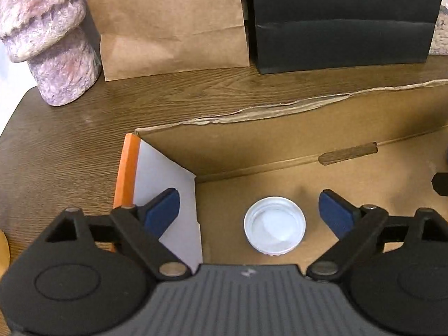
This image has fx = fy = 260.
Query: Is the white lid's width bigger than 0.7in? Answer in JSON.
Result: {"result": true}
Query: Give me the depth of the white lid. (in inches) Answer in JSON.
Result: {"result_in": 6.3}
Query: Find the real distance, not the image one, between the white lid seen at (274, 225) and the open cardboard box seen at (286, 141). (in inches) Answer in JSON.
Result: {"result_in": 2.5}
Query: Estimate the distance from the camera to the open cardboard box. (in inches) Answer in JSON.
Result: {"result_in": 7.6}
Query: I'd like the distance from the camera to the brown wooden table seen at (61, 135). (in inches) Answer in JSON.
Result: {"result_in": 10.2}
